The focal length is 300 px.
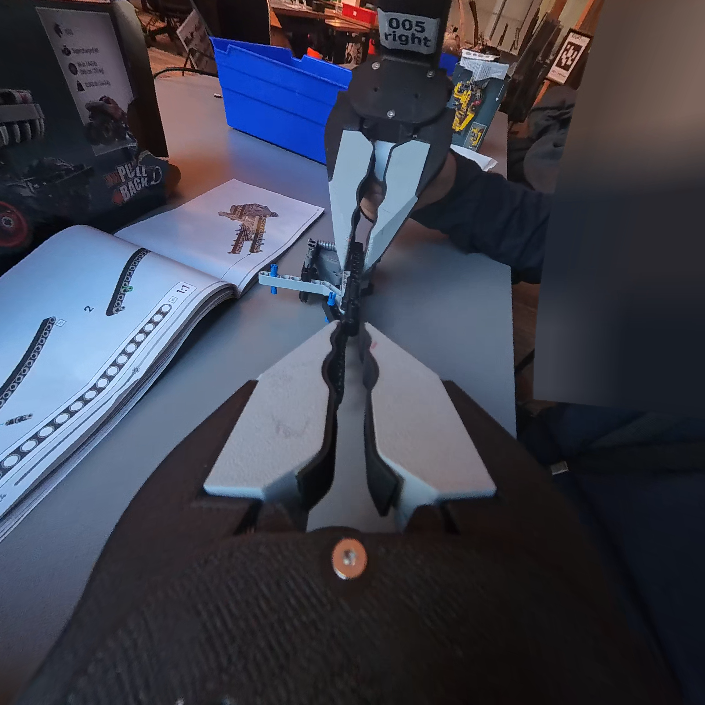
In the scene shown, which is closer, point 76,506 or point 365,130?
point 76,506

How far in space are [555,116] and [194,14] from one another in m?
3.083

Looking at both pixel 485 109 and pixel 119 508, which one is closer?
pixel 119 508

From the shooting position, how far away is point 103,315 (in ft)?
0.621

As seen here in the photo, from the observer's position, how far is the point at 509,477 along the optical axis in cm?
6.7

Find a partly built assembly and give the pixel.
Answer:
(316,274)

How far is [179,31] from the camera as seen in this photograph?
7.526ft

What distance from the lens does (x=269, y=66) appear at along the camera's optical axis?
1.362 feet

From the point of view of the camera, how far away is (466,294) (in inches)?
12.67

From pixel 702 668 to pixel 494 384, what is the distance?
0.170 meters

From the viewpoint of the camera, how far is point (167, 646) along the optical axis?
0.041 meters

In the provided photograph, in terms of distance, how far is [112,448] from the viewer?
15.7 centimetres

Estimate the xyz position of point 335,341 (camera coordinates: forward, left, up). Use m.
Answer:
(0.118, 0.007, 0.004)

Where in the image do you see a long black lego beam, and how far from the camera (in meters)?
(353, 282), 0.183 meters

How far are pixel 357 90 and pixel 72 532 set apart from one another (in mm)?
313

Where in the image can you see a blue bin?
[274, 95]

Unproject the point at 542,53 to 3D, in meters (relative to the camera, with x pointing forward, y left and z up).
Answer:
(2.007, -1.289, 2.030)

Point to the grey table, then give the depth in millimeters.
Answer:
(438, 324), 280 millimeters

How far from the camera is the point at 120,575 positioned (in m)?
0.051

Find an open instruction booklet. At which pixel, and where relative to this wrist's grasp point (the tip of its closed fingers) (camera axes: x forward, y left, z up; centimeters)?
(114,343), offset (2.9, 14.5, -0.9)

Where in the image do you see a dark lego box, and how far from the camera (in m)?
[76,114], 0.211 m

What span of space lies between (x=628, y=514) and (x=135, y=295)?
0.356 m

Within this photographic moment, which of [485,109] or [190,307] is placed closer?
[190,307]
